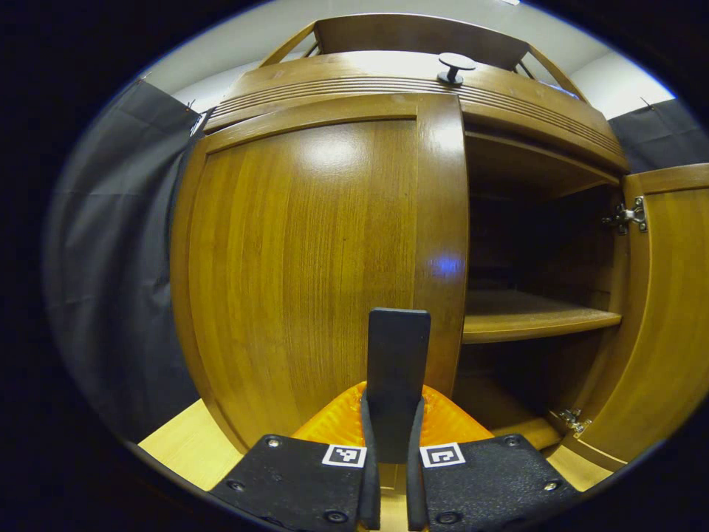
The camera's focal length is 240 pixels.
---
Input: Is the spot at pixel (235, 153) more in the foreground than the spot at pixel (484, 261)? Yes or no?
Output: yes
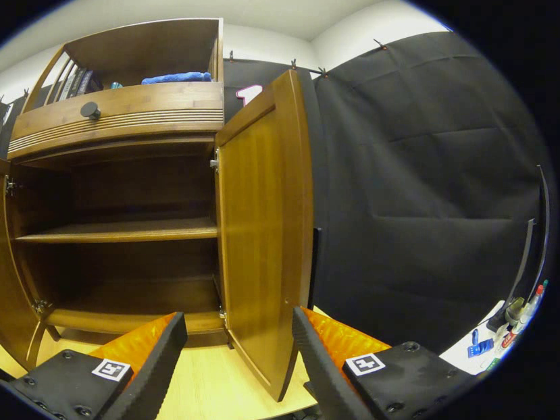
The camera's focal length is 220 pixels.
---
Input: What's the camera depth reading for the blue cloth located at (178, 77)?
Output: 40.1 cm
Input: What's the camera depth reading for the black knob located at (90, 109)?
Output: 25.7 cm
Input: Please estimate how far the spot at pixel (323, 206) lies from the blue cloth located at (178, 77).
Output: 102.6 cm
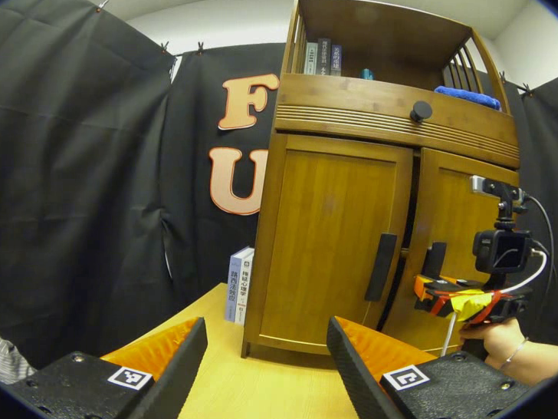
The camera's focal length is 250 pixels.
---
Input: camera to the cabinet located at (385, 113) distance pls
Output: 42.0 cm
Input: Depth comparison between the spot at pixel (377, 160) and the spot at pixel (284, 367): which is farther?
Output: the spot at pixel (284, 367)
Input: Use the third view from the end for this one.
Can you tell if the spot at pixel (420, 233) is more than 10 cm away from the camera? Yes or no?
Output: yes
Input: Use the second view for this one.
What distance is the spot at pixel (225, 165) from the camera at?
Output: 40.0 cm
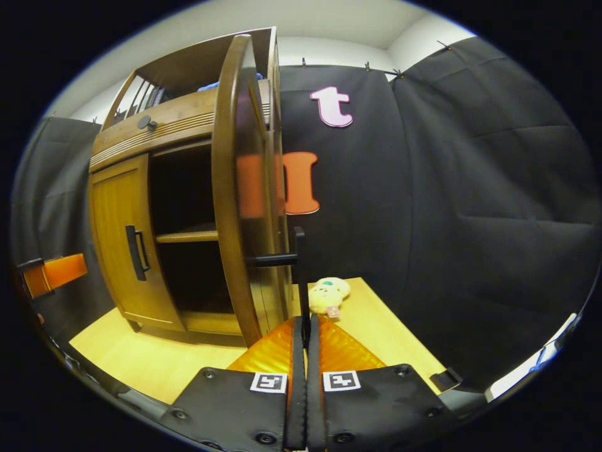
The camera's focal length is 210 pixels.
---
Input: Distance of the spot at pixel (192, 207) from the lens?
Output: 70.0 cm
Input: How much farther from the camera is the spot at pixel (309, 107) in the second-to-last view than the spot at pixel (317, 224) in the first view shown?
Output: 27.4 cm
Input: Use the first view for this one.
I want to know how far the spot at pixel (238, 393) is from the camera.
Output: 20.0 cm
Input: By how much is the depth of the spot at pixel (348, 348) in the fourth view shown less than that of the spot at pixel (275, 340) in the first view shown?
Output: 10.1 cm
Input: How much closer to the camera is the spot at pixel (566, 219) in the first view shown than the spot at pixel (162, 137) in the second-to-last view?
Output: 75.5 cm
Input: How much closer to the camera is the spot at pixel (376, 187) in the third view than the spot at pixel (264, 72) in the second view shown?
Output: 64.9 cm
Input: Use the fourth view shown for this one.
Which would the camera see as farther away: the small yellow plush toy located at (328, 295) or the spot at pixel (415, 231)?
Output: the spot at pixel (415, 231)
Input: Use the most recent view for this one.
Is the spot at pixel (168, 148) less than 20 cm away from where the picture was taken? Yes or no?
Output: no
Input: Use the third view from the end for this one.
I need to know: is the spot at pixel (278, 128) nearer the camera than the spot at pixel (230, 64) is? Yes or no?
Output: yes
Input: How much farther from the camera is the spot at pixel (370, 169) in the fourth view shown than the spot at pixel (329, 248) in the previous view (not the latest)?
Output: 52.0 cm
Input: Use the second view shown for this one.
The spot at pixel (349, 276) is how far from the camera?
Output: 111.3 cm
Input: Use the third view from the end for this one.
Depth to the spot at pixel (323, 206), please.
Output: 123.1 cm
